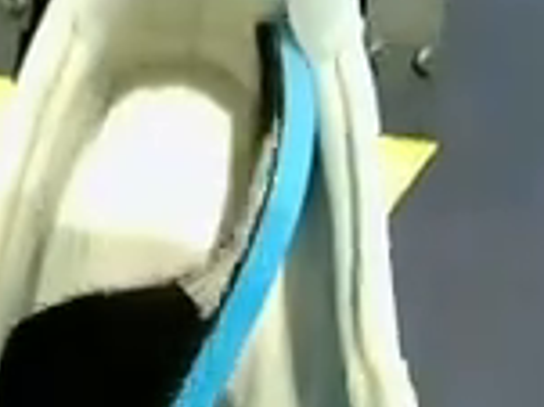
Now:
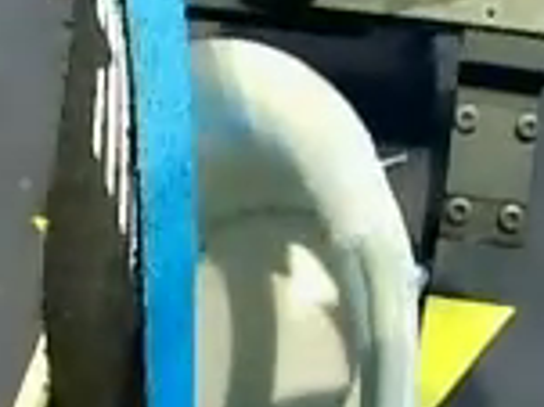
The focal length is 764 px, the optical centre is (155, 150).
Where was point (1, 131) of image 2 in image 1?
out of view
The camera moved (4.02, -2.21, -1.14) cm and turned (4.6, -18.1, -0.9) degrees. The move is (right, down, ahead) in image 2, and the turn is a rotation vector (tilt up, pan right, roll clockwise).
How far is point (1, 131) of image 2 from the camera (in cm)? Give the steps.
In image 1: out of view, so can't triangulate
Depth ~ 26.4 cm
